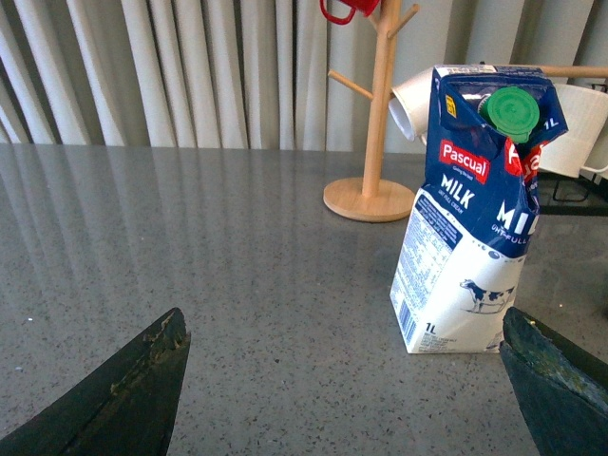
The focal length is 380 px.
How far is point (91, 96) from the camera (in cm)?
70.1
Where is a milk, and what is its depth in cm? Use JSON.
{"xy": [474, 214], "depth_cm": 23.3}
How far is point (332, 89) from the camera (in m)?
0.664
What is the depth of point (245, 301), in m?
0.341
